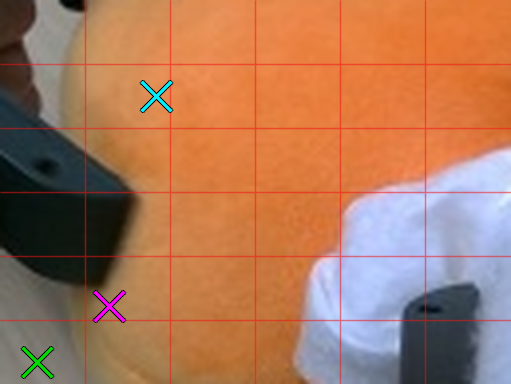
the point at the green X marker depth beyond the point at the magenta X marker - 4.6 inches.
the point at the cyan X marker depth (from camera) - 5.6 inches.
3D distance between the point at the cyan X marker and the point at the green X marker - 5.8 inches.
